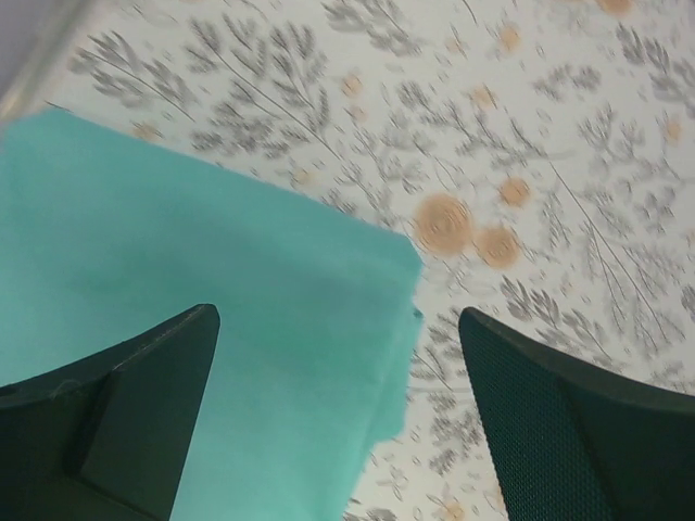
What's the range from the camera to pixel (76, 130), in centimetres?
24.8 centimetres
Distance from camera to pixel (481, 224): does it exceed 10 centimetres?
yes
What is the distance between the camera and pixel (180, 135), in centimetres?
25.6 centimetres
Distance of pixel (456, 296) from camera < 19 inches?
yes
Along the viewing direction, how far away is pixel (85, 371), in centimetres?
8.5 centimetres
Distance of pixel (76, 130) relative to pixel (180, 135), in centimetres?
6.0 centimetres
